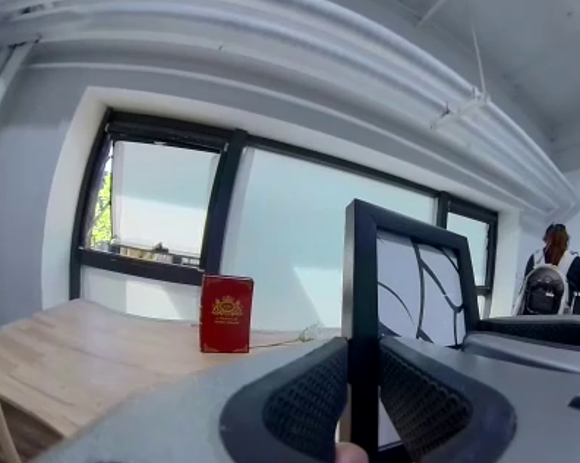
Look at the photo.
what is distance between the point at (186, 154) and the point at (289, 192)
Measure in cm. Round it. Write numbers in words. Seventy-three centimetres
Is the point at (235, 260) in excess of 70 centimetres from the lens? Yes
How far does the point at (396, 141) lie from the point of view of this shot in cm? Round it. Write numbers in words. One hundred twenty-two centimetres
What's the depth to the point at (472, 197) in cm? Round it. Write numbers in words. One hundred forty-seven centimetres
Tell which is farther away: the point at (350, 306) or the point at (289, 192). The point at (289, 192)
What's the as-the-crow-flies distance from the point at (472, 197) to the point at (350, 306) in cm? Round it. Write numbers in words. Two hundred eight centimetres
